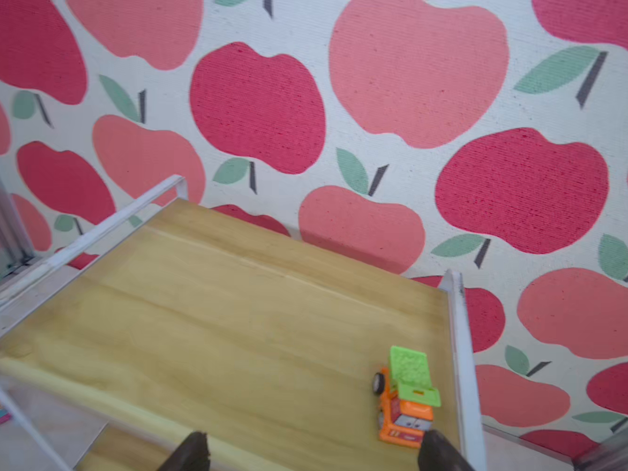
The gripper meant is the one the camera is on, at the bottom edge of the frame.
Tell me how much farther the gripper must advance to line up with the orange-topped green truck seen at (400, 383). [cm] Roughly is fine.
about 7 cm
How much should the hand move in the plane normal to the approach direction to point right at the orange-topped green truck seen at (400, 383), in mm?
right: 53 mm, down: 53 mm
